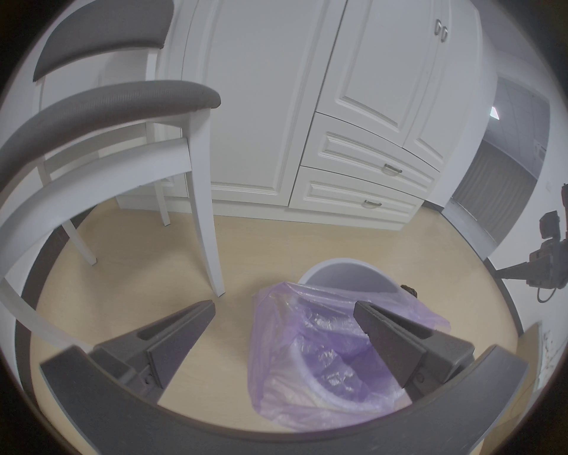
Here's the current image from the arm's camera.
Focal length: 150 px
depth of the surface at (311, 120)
410 millimeters
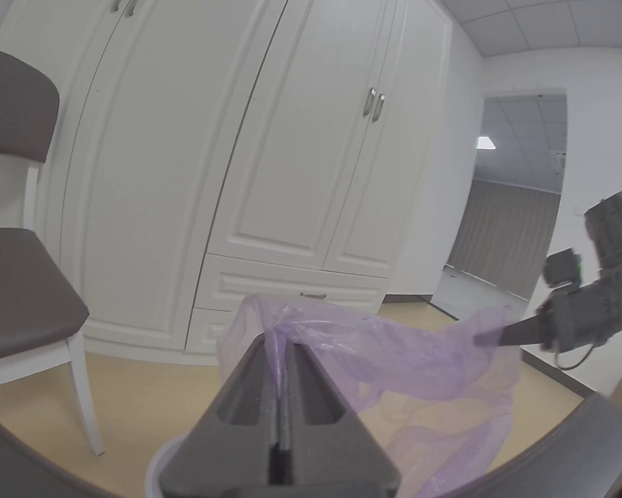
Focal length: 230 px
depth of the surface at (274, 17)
440 millimeters
